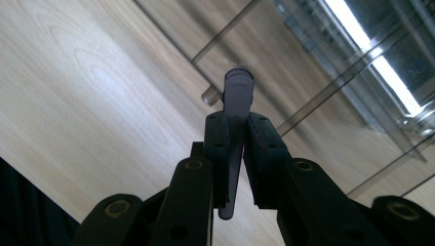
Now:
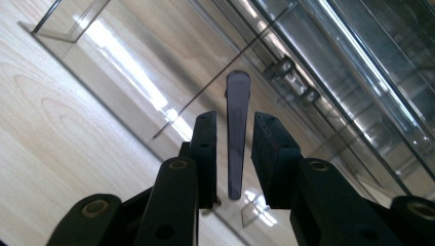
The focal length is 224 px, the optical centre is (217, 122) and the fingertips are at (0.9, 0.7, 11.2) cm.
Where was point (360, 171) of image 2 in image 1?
[370, 124]
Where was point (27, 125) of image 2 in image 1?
[60, 75]
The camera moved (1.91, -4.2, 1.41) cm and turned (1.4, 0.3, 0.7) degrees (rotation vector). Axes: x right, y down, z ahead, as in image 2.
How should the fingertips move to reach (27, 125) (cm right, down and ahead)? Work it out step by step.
In image 1: (60, 75)
Lens distortion: small
Without the rotation = (60, 75) rotated by (-1.4, -0.3, -0.7) degrees = (58, 82)
Disparity in y = 82 - 125 = -43 px
Pixels from centre = 82 - 122 = -40 px
Depth = (focal length · move down - pixels from centre · move ahead) / disparity = (224 · (-4.2) - (-40) · 1.41) / (-43) = (-940.8 - (-56.4)) / (-43) = -884.4 / (-43) = 20.6 cm
Right of the camera ≈ -17.7 cm
Down from the camera ≈ 0.3 cm
Offset = (right, down, depth) - fingertips = (-17.7, 0.3, 20.6) - (0.9, 0.7, 11.2) = (-18.6, -0.4, 9.4) cm
Would the fingertips close on that exact spot? no
